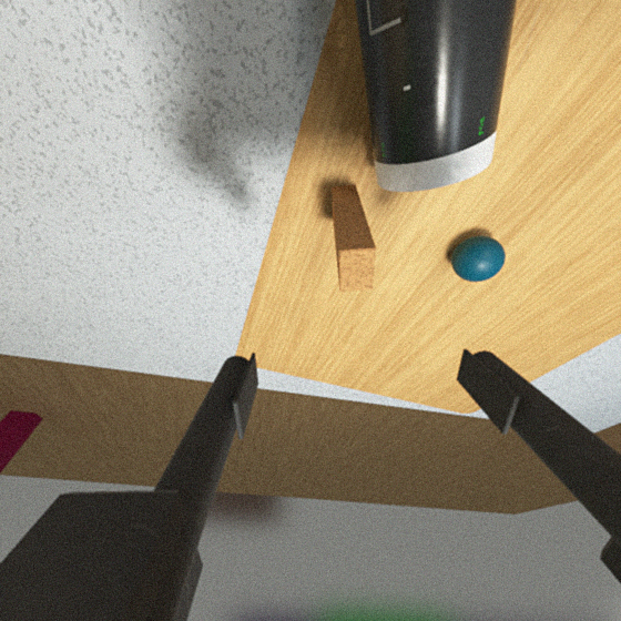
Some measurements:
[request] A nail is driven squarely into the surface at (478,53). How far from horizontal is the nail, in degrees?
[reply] 73
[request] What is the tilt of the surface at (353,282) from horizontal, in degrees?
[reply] 0
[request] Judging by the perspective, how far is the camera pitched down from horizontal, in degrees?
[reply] 47
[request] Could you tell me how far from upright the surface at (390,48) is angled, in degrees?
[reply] 44
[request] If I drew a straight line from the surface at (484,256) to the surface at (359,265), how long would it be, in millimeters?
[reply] 132
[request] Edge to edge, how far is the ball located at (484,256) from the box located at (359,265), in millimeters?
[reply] 91
